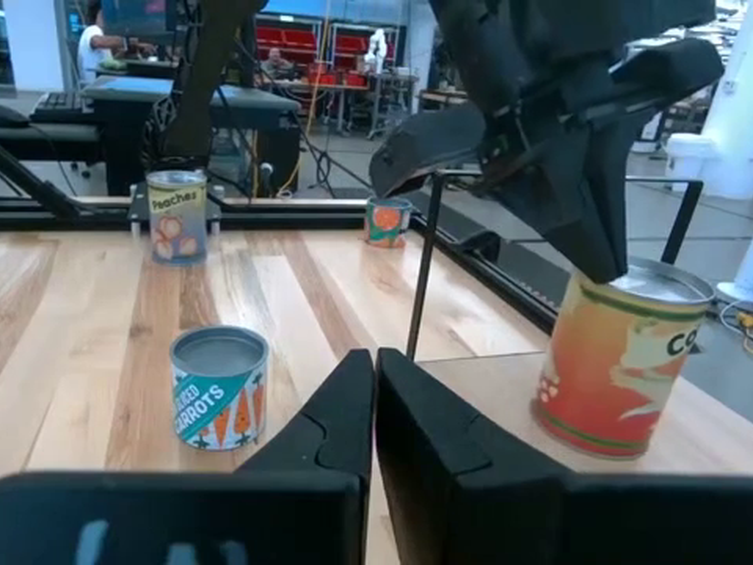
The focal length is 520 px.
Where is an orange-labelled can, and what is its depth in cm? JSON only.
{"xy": [618, 377], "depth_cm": 27.1}
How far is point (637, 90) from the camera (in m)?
0.250
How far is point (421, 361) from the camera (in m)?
0.390
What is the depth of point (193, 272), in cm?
57.2
